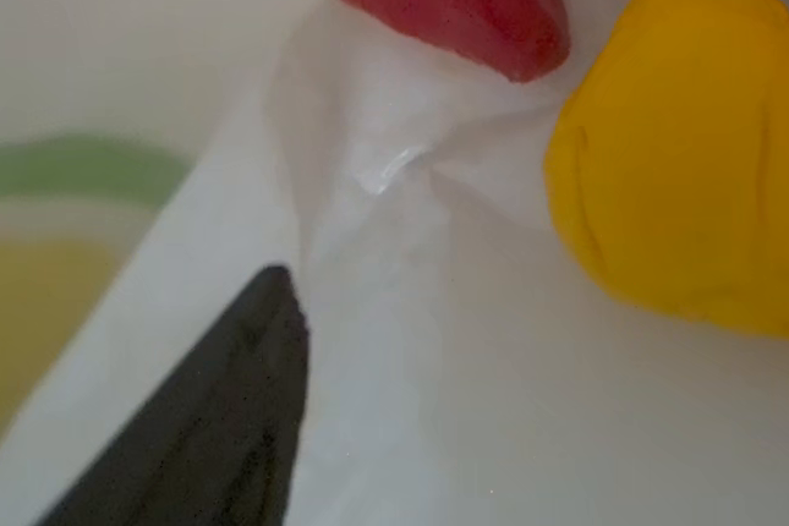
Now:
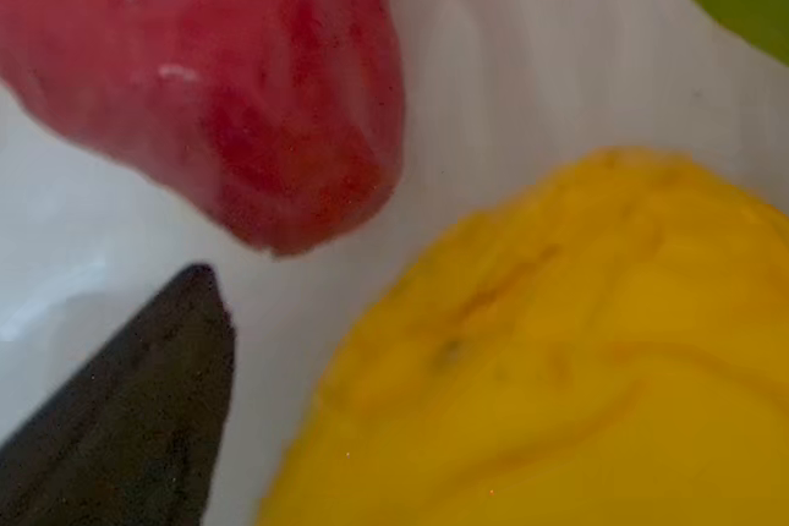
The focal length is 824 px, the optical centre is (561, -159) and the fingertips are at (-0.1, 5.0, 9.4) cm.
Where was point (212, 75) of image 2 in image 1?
out of view
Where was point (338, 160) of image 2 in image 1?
[541, 27]
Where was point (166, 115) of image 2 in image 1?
[460, 8]
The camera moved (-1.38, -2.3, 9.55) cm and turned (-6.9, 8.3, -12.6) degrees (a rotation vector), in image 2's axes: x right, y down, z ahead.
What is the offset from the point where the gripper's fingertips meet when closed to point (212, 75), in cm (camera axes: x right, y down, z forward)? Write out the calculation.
Same point in image 1: out of view, so can't triangulate
Estimated depth ≈ 8.9 cm
Right of the camera = (x - centre x) * depth / focal length = (212 - 561) * 8.9 / 824 = -3.8 cm
Down from the camera = (y - centre y) * depth / focal length = (75 - (-159)) * 8.9 / 824 = 2.5 cm
From the fingertips = (right, down, depth) - fingertips = (-3.8, 2.5, 8.9) - (-0.1, 5.0, 9.4) = (-3.7, -2.5, -0.5) cm
Would closing now pinch that exact spot? no
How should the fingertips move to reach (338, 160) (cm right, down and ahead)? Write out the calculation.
Same point in image 1: (541, 27)
Lens distortion: small
Corrected for the turn = (541, 27) rotated by (6.9, -8.3, 12.6) degrees = (393, -94)
Parallax in y = -94 - 160 = -254 px
Pixels from centre = -94 - (-159) = 65 px
Depth = (focal length * move down - pixels from centre * move ahead) / parallax = (824 * (-2.3) - 65 * 9.55) / (-254) = (-1895.2 - 620.75) / (-254) = -2515.95 / (-254) = 9.9 cm
Right of the camera ≈ -2.7 cm
Down from the camera ≈ 3.6 cm
From the fingertips = (right, down, depth) - fingertips = (-2.7, 3.6, 9.9) - (-0.1, 5.0, 9.4) = (-2.6, -1.4, 0.5) cm
Would closing now pinch that exact spot? maybe
